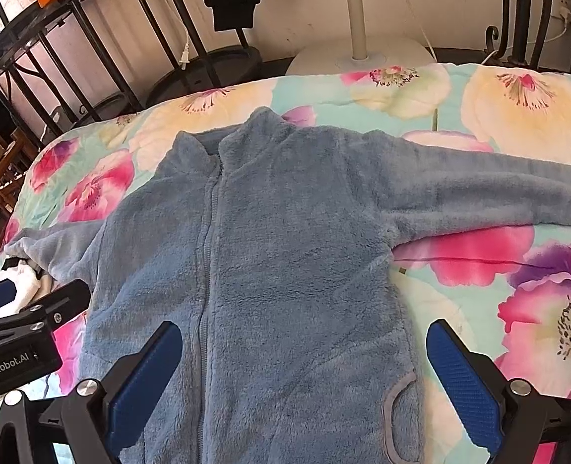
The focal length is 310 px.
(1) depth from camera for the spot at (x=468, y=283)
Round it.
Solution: Close to 24 centimetres.
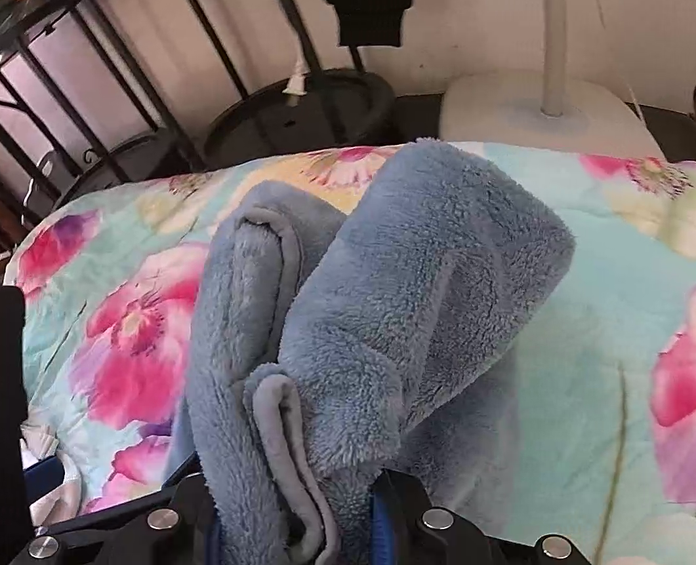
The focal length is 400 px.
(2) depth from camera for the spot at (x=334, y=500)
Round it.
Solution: Close to 9 centimetres.
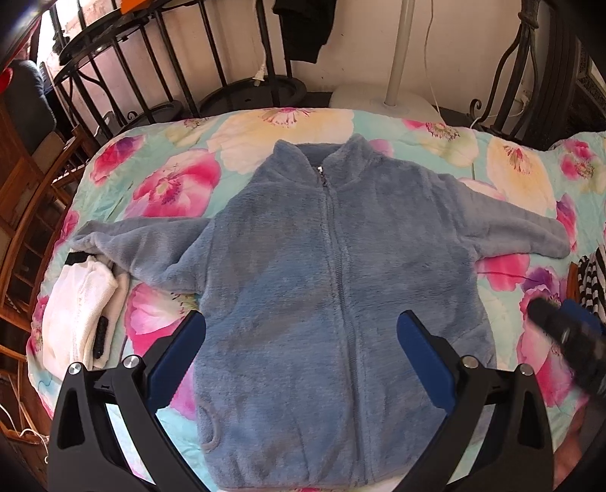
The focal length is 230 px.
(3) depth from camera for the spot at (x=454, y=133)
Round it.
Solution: Close to 35 centimetres.
